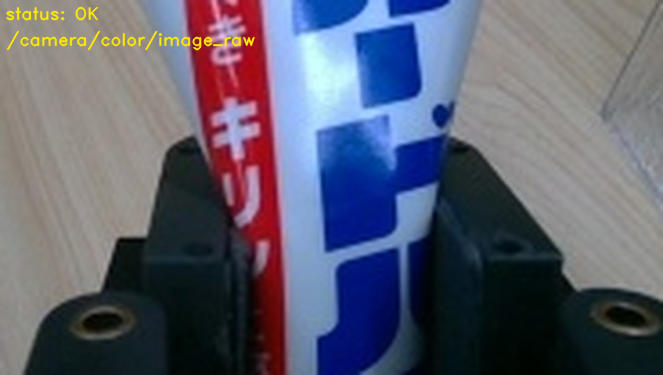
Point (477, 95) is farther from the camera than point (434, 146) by 17.1 cm.
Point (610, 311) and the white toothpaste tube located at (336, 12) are 3.8 cm apart.
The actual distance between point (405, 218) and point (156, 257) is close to 2.7 cm.
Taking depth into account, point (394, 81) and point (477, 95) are 18.1 cm apart.
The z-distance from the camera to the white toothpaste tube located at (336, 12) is 7.8 cm.
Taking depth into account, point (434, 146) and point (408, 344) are 2.3 cm apart.
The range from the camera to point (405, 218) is 8.6 cm.
